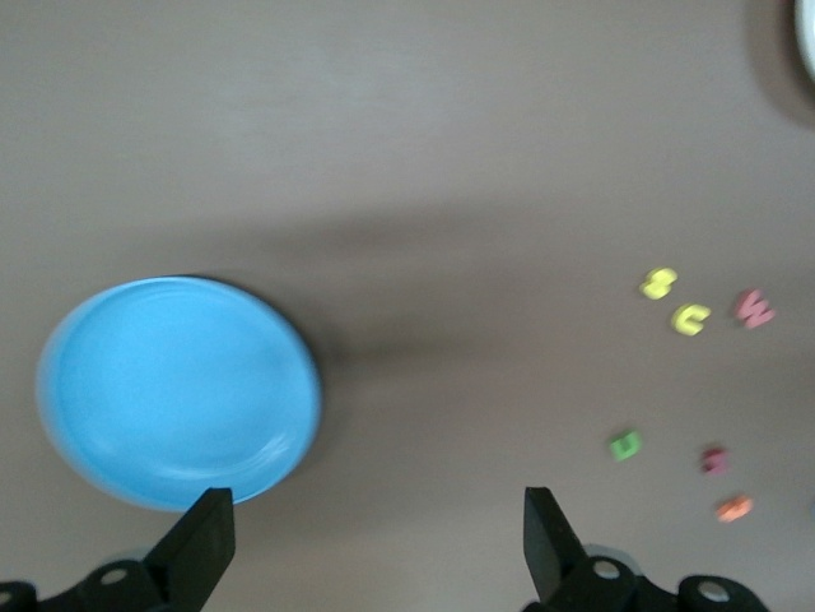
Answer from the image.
Depth-wise, along the approach, the blue plate at pixel column 180, row 385 lies in front of the fingers by 9.2 inches.
The left-right offset of the blue plate at pixel column 180, row 385 with respect to the end effector is 7.0 inches left.
